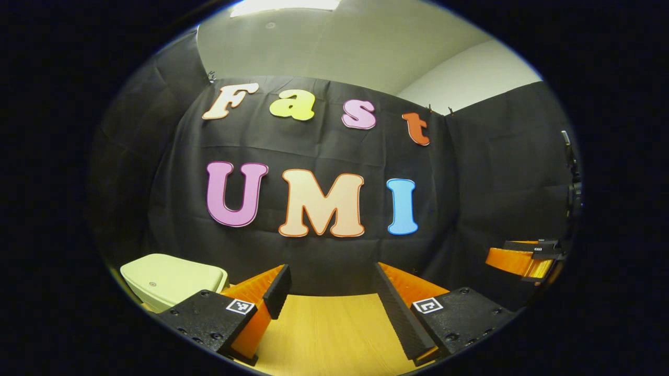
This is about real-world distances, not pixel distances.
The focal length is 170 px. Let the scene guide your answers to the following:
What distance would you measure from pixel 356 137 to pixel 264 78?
0.70 meters

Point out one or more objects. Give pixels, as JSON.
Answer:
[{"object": "wooden desk", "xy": [324, 324]}, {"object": "garbage bin", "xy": [168, 276]}]

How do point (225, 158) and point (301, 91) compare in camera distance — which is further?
point (301, 91)

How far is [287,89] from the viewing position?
0.73 meters

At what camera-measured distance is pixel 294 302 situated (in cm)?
51.0

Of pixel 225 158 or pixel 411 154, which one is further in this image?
pixel 411 154

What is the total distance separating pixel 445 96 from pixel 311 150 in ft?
4.35

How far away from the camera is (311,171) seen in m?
0.68

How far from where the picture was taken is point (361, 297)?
572 mm

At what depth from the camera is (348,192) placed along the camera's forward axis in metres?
0.69

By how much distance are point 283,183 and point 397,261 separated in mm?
645

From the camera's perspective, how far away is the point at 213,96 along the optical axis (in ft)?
2.02

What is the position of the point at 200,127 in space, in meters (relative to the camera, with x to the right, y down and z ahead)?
(-0.678, -0.361, 0.585)

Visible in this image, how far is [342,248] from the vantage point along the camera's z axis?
2.132ft

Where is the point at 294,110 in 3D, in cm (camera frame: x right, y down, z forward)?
(-19.2, -43.7, 71.1)

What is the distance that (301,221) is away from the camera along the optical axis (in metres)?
0.63

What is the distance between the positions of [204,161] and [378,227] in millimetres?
862
